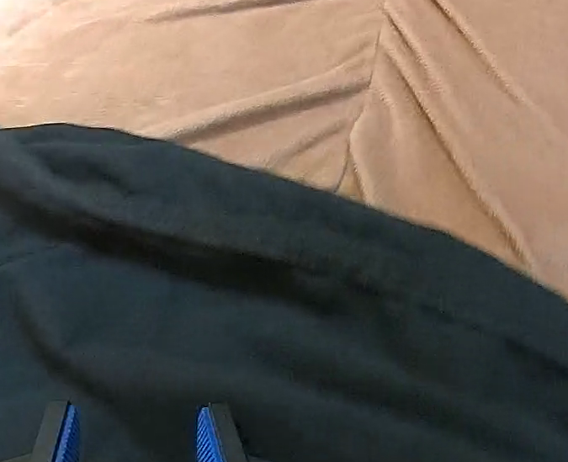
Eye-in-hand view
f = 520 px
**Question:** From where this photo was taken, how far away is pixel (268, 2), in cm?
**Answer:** 25 cm

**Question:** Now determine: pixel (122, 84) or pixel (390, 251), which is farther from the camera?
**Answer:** pixel (122, 84)

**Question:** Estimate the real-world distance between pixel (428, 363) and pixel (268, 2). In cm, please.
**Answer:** 19 cm

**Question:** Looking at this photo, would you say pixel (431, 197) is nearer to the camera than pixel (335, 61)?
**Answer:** yes

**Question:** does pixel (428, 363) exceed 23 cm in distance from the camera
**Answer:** no

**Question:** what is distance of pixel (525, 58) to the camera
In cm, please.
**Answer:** 23 cm

